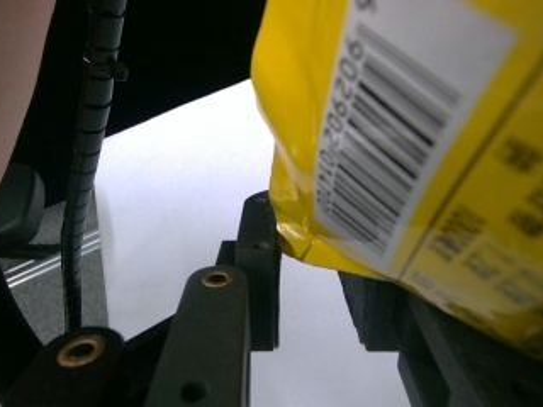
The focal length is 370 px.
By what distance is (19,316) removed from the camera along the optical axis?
33.0 cm

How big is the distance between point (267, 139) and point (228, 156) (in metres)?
0.038

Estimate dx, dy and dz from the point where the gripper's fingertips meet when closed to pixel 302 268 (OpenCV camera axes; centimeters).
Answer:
(0.9, 3.6, 12.6)

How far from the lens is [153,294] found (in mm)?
250

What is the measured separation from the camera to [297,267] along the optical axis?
0.240 m

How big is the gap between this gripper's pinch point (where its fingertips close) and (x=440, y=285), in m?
0.051

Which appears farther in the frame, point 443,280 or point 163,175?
point 163,175

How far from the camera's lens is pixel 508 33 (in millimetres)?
45

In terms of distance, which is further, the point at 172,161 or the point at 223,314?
the point at 172,161

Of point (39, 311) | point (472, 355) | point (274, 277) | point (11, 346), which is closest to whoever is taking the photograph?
point (472, 355)

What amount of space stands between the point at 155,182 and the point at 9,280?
1.098m

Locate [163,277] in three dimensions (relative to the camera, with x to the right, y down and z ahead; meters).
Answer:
(-0.074, 0.051, 0.257)

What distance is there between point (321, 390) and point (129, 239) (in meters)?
0.181

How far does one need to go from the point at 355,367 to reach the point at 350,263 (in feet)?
0.454

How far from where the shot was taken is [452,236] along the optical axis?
0.066 metres

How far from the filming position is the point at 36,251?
1152 millimetres

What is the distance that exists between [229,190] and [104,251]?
0.351 ft

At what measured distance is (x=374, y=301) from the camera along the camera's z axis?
80 mm

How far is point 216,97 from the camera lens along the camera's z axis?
391 millimetres

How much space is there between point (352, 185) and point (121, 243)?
0.854ft

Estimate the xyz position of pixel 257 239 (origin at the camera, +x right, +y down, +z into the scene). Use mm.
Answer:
(-3, 8, 86)

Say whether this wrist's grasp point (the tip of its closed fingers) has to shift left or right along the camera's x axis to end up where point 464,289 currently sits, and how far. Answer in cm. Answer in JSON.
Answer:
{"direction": "right", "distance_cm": 2.6}

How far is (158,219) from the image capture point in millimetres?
295

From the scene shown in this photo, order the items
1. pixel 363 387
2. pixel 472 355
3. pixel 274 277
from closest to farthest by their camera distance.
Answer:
pixel 472 355, pixel 274 277, pixel 363 387

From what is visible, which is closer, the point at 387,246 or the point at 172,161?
the point at 387,246

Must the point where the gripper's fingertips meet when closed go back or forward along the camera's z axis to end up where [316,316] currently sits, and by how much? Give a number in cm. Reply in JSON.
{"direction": "forward", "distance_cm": 10.4}

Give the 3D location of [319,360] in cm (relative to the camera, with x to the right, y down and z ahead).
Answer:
(2.6, 8.5, 19.9)
